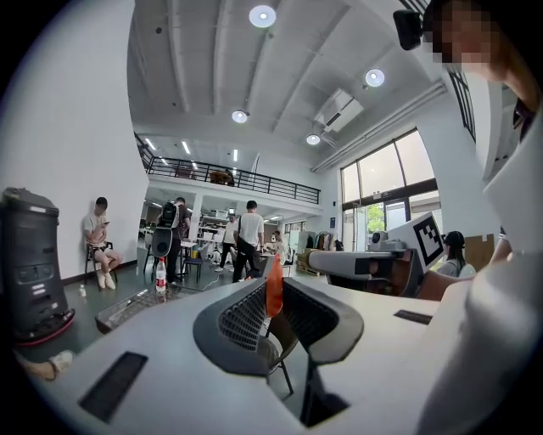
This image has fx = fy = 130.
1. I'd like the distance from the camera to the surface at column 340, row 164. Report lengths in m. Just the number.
5.11
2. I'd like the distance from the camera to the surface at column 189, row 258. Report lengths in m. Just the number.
2.35
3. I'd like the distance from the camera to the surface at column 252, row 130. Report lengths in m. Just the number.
5.04
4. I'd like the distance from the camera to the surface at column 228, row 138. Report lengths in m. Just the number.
4.88
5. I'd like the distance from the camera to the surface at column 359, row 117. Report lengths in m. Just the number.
3.50
